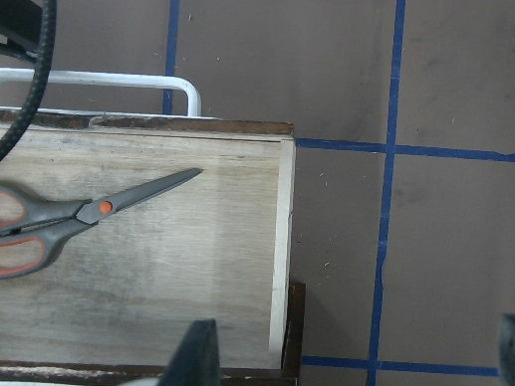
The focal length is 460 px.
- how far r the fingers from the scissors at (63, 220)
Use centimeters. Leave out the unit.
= 30.5
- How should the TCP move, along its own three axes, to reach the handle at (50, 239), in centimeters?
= left: 23.0, then down: 2.6, then forward: 20.5
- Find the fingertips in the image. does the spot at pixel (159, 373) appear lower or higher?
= lower
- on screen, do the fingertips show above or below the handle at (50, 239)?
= below
